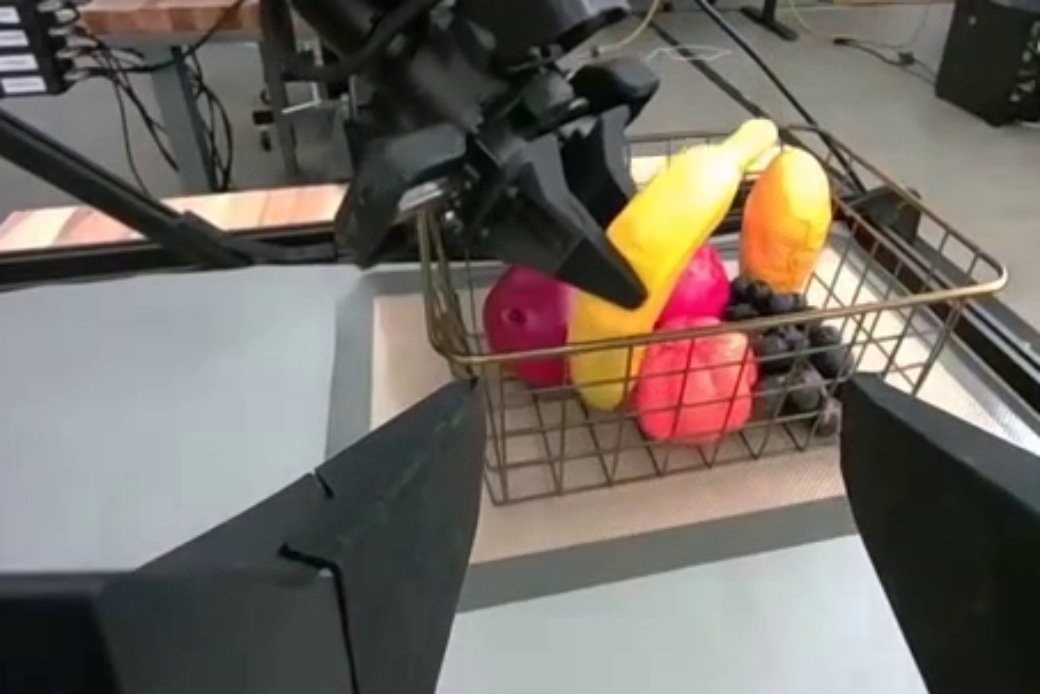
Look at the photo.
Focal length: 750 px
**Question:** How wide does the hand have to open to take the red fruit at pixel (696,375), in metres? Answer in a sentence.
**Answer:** To grasp the red fruit at pixel (696,375), the gripper must open about 0.06 metres.

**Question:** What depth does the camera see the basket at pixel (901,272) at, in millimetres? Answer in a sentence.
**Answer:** From where the picture was taken, the basket at pixel (901,272) is about 574 millimetres away.

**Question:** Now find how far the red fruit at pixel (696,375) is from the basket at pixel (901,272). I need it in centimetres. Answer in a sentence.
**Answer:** As the crow flies, the basket at pixel (901,272) to the red fruit at pixel (696,375) is 26 centimetres.

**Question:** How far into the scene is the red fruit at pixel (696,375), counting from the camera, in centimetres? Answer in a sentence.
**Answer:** The red fruit at pixel (696,375) appears at a camera distance of 39 centimetres.

